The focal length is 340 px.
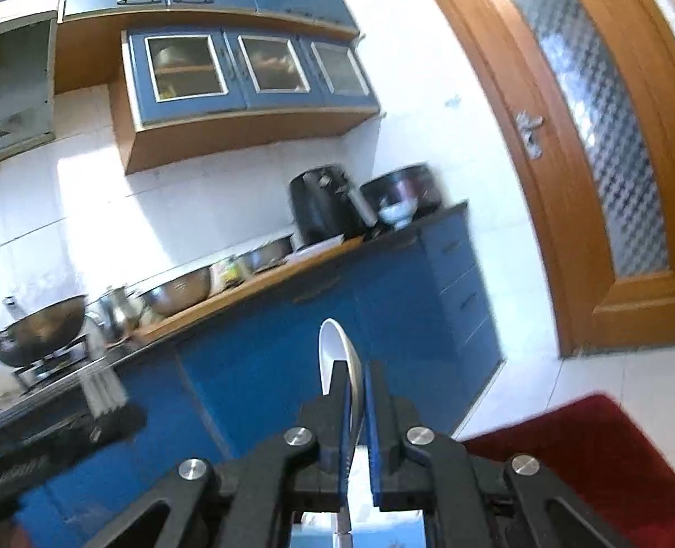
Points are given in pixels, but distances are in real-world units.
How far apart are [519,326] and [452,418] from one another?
558 mm

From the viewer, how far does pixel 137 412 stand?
167 millimetres

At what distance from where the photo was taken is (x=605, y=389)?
937mm

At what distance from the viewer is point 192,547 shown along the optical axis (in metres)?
0.046

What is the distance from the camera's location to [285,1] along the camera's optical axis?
1.093m

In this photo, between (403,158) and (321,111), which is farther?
(403,158)

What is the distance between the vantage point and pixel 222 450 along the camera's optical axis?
0.610 m

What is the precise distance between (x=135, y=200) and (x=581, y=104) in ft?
5.356

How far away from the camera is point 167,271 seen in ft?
3.513

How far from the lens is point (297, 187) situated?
1206 millimetres

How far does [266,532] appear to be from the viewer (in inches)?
1.89

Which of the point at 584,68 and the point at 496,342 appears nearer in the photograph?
the point at 584,68

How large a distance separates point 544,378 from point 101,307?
5.414ft

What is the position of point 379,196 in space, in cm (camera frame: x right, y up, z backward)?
(16.6, 31.4, -135.7)

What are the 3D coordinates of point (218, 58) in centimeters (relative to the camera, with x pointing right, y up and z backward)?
(-41.4, 73.5, -95.3)

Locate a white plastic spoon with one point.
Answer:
[334,351]

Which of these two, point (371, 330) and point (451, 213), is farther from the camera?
point (451, 213)

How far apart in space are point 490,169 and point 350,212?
62.5 cm
